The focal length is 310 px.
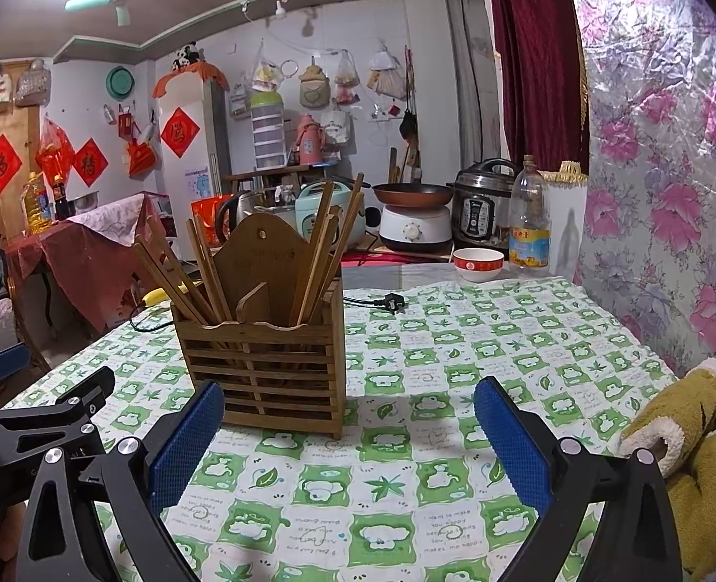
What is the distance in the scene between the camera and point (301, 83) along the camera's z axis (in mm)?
2018

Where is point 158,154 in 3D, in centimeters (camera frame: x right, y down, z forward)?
(-192.6, -133.2, 230.4)

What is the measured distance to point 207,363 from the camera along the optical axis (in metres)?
0.249

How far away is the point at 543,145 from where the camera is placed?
740 mm

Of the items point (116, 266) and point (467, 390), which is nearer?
point (467, 390)

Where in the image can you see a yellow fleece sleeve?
(683, 434)

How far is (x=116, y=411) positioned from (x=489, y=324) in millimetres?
535

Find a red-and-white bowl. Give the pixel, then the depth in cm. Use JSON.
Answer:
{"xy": [478, 264], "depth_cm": 62.3}

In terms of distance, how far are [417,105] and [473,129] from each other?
0.444m

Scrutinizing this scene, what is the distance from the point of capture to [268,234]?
0.875ft

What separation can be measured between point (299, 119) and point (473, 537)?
258.5 centimetres

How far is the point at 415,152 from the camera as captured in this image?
2.139 meters

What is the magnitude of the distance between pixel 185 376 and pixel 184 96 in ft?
8.338

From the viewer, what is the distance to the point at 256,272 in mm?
277

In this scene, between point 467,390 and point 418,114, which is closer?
point 467,390

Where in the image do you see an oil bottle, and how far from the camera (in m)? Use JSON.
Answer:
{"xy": [529, 224], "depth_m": 0.637}

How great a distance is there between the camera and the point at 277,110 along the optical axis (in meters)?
1.869

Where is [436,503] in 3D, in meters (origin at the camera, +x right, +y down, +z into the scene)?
(0.059, 0.156, 0.181)

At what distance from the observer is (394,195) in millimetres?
821

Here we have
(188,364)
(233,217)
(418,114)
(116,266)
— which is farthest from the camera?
(418,114)
